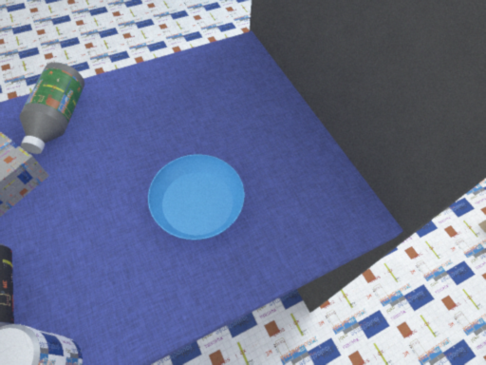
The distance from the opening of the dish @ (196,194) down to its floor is 2.7 centimetres.
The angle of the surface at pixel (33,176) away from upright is 0°.
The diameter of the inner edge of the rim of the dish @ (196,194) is 14.2 centimetres.
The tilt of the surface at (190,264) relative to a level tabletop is 0°.
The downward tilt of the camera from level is 60°.
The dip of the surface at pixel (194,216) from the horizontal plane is 0°.
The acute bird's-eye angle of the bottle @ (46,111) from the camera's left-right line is 86°.
